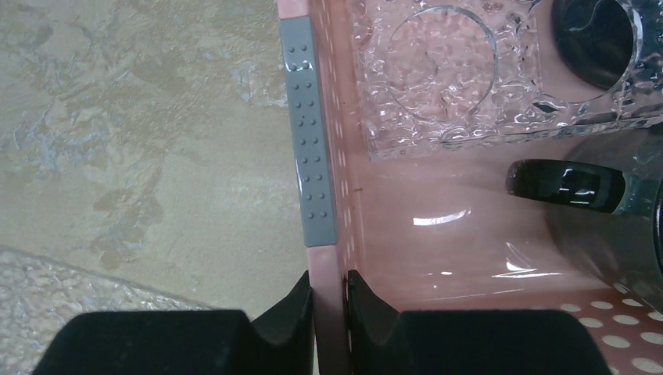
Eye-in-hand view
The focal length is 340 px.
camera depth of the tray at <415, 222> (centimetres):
20.5
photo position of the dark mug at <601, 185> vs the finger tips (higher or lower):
higher
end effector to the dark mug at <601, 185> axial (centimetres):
2.4
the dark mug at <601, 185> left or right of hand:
right
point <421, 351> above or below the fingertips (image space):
below
